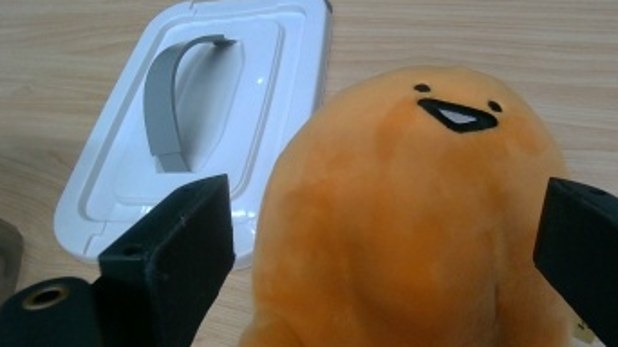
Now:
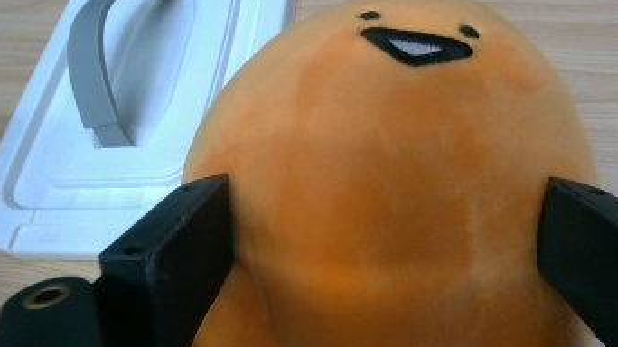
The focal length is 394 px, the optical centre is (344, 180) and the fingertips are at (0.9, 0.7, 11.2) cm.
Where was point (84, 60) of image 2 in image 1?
[157, 100]
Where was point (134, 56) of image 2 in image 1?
[190, 96]
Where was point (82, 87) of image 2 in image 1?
[153, 122]
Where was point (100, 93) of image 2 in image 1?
[169, 127]
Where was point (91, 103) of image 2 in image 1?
[160, 135]
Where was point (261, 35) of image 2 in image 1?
[299, 84]
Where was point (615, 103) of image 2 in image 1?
[592, 151]
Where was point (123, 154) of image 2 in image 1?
[182, 178]
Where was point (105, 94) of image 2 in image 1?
[173, 129]
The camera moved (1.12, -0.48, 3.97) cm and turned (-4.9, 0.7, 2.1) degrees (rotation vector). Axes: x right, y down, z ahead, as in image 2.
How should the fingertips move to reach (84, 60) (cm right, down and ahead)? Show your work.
Same point in image 1: (157, 100)
Lens distortion: small
Without the rotation = (157, 100) rotated by (4.9, -0.7, -2.1) degrees = (144, 71)
Disparity in x = 144 − 84 = 60 px
Pixels from centre = 144 − 344 = -200 px
Depth = (focal length × move right − pixels from centre × move ahead) / disparity = (394 × 1.12 − (-200) × 3.97) / 60 = (441.28 − (-794)) / 60 = 1235.28 / 60 = 20.6 cm
Right of the camera ≈ -13.7 cm
Down from the camera ≈ -6.4 cm
From the fingertips = (right, down, depth) − fingertips = (-13.7, -6.4, 20.6) − (0.9, 0.7, 11.2) = (-14.6, -7.1, 9.4) cm
Between the fingers? no
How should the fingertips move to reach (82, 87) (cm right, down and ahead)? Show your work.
Same point in image 1: (153, 122)
Lens distortion: small
Without the rotation = (153, 122) rotated by (4.9, -0.7, -2.1) degrees = (141, 94)
Disparity in x = 141 − 82 = 59 px
Pixels from centre = 141 − 344 = -203 px
Depth = (focal length × move right − pixels from centre × move ahead) / disparity = (394 × 1.12 − (-203) × 3.97) / 59 = (441.28 − (-805.91)) / 59 = 1247.19 / 59 = 21.1 cm
Right of the camera ≈ -14.2 cm
Down from the camera ≈ -5.0 cm
From the fingertips = (right, down, depth) − fingertips = (-14.2, -5.0, 21.1) − (0.9, 0.7, 11.2) = (-15.1, -5.7, 9.9) cm
Between the fingers? no
